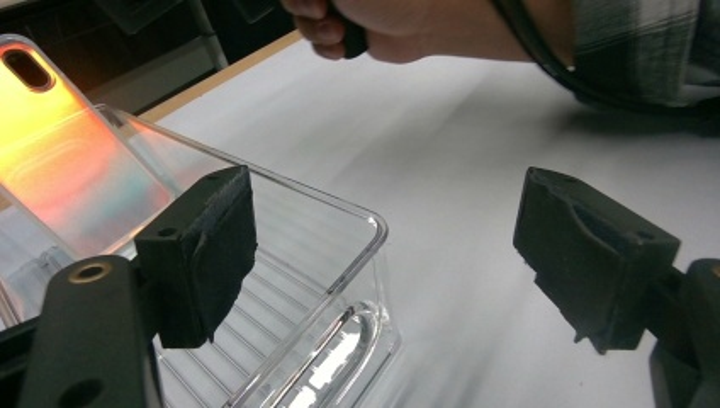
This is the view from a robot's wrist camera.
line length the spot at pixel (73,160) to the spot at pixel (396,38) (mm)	228
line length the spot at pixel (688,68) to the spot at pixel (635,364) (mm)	166
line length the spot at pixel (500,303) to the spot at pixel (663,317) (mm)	111
